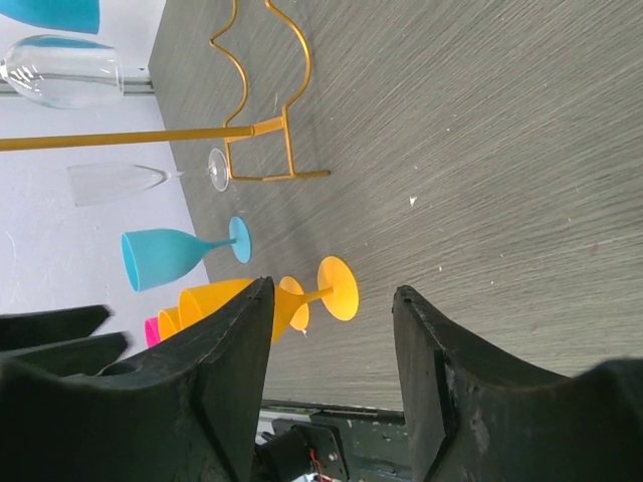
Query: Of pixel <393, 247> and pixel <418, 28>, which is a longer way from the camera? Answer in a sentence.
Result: Pixel <393, 247> lies farther out.
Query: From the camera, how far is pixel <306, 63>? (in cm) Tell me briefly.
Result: Around 44.7 centimetres.
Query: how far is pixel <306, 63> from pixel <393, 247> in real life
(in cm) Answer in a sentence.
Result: That's roughly 21.0 centimetres.
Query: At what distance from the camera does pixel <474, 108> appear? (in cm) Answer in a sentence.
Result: That's 30.2 centimetres.
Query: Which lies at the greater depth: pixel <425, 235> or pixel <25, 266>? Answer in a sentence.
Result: Pixel <25, 266> sits farther back.
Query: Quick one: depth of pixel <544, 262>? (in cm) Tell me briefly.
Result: Estimated at 28.2 centimetres.
